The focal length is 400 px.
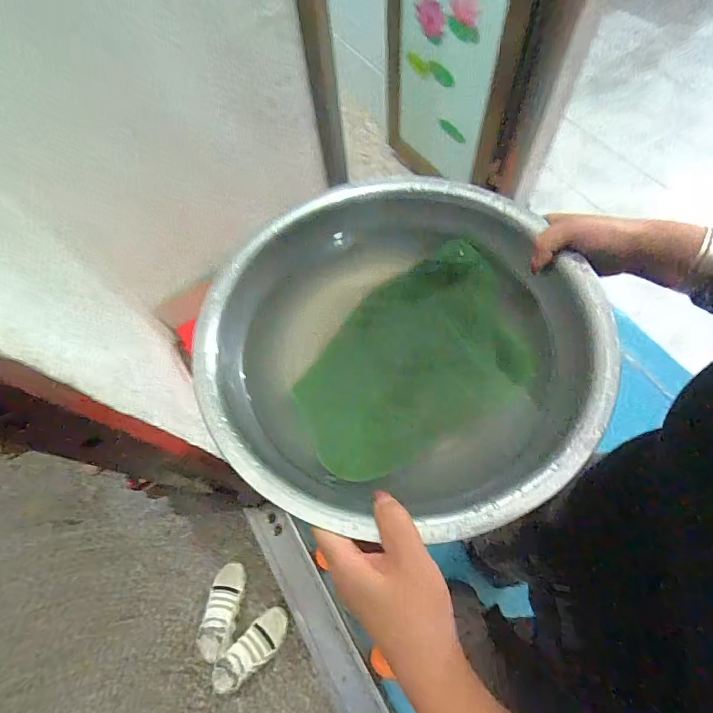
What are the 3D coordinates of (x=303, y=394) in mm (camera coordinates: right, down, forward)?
(-53, 38, 405)

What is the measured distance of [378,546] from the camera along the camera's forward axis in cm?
26.8

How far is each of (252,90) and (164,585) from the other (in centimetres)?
131.9

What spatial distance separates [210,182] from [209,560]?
1.058 meters

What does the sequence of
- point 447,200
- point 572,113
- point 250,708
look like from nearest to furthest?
point 447,200 → point 250,708 → point 572,113

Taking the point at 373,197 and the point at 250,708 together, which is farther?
the point at 250,708

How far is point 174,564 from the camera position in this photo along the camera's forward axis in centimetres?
122.3

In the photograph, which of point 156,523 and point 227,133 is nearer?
point 227,133

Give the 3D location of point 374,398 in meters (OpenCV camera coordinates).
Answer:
(0.018, 0.043, 0.415)

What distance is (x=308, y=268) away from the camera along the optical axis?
0.440m

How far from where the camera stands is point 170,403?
0.697m

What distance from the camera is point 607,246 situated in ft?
1.194

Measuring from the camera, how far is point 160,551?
1.236m

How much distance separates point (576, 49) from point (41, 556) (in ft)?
7.546

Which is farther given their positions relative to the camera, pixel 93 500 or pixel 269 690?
pixel 93 500

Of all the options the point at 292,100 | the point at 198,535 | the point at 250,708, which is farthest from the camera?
the point at 198,535

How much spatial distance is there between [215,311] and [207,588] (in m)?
1.132

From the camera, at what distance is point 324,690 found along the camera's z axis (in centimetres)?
108.6

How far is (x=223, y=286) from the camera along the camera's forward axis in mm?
387

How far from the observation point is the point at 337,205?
1.450 ft

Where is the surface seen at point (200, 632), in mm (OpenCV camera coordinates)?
(-420, 742, 1087)

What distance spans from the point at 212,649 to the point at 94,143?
1222 mm

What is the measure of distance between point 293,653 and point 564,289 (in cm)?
120.0
